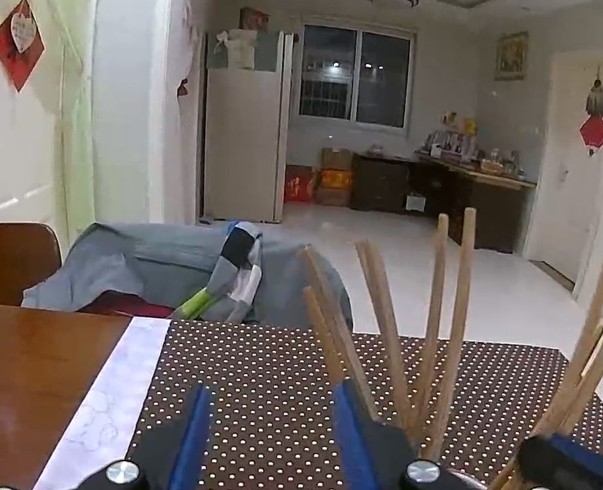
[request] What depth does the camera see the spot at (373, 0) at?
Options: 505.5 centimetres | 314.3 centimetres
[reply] 314.3 centimetres
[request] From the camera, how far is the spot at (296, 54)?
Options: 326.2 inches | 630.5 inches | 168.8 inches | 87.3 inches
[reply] 168.8 inches
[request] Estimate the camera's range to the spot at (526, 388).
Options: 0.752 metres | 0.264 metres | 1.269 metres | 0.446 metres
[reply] 0.446 metres
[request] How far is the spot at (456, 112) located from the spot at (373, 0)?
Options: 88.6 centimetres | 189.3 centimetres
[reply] 189.3 centimetres
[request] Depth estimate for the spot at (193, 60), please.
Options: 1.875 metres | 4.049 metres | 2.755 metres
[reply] 2.755 metres
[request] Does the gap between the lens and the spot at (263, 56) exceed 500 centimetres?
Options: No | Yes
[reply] No
